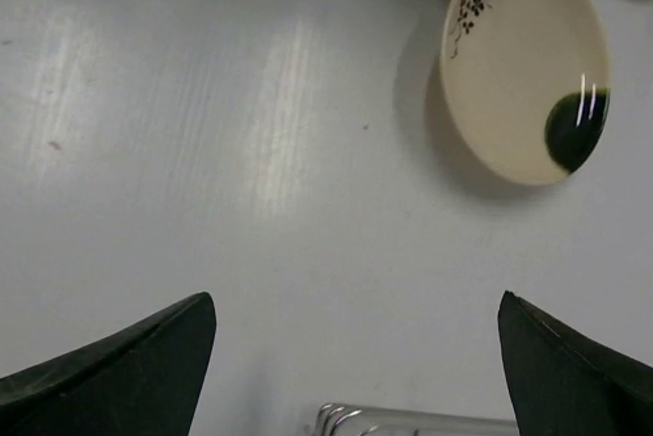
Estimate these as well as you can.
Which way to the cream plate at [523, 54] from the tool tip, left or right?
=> Should be right.
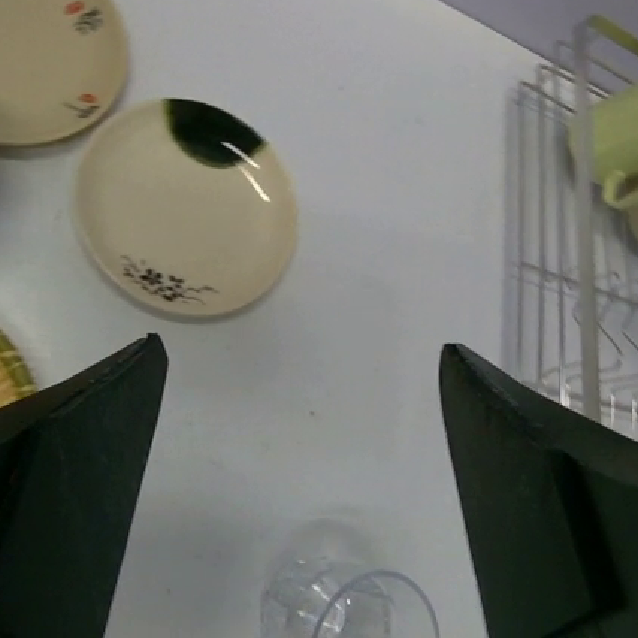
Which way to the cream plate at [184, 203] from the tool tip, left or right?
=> Should be left.
